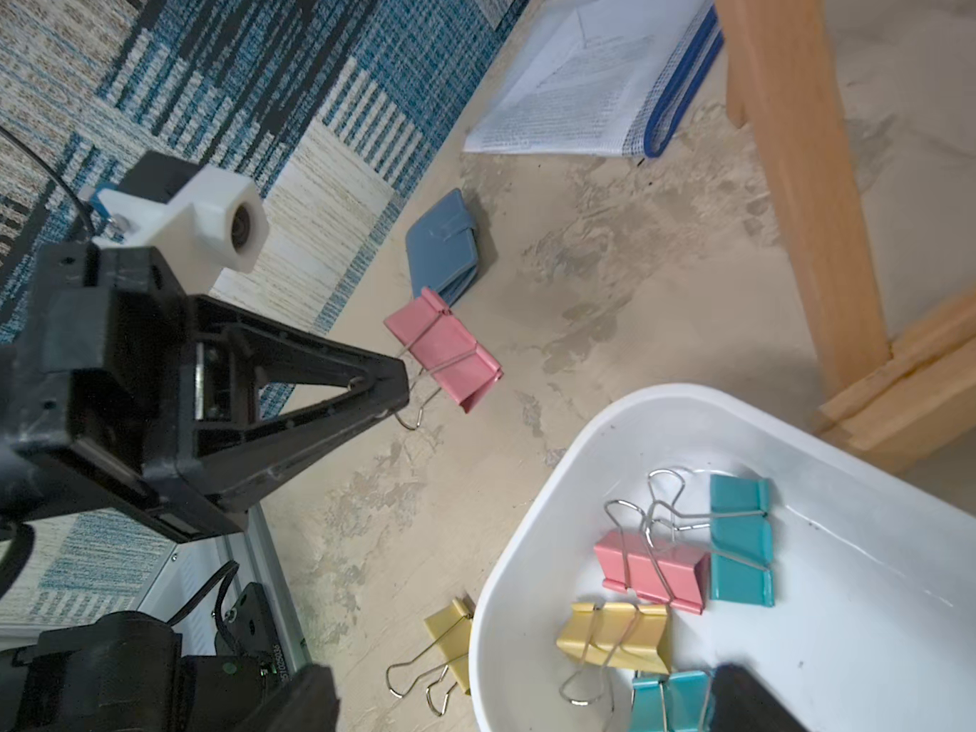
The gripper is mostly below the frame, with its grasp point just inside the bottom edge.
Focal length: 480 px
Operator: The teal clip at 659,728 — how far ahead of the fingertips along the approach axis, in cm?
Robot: 6.8 cm
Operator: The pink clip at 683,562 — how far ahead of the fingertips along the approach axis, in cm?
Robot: 10.7 cm
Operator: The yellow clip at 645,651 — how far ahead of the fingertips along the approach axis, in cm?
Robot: 8.8 cm
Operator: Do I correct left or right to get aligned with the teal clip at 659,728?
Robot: right
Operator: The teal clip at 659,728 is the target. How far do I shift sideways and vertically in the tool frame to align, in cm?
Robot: right: 5.9 cm, down: 11.4 cm
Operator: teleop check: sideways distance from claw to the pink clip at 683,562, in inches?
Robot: right: 2.9 in
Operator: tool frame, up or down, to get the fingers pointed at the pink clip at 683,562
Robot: down
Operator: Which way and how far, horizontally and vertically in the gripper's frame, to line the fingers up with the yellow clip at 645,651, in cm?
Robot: right: 5.5 cm, down: 9.4 cm
